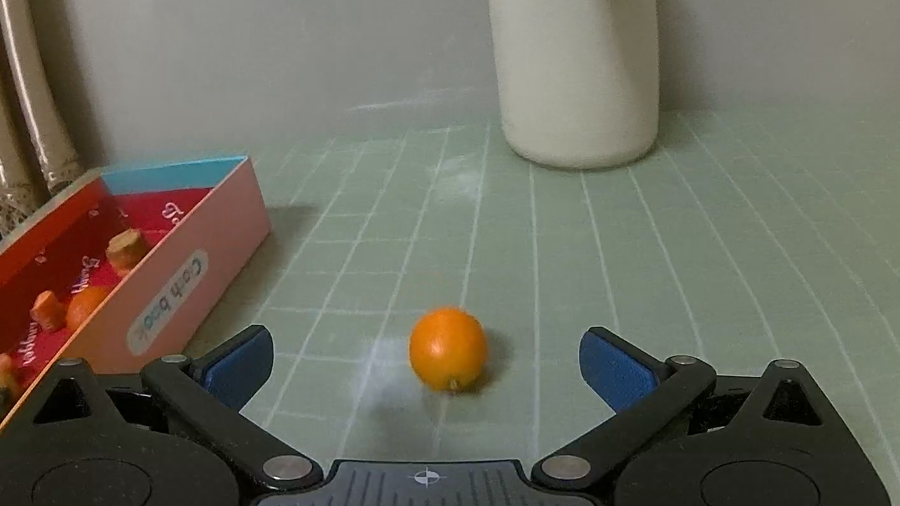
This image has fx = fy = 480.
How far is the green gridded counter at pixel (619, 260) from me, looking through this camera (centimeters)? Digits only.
23.9

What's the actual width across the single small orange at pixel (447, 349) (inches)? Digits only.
1.2

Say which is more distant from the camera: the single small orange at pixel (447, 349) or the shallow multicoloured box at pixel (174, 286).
shallow multicoloured box

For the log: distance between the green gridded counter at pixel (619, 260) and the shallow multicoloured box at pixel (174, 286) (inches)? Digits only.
9.2

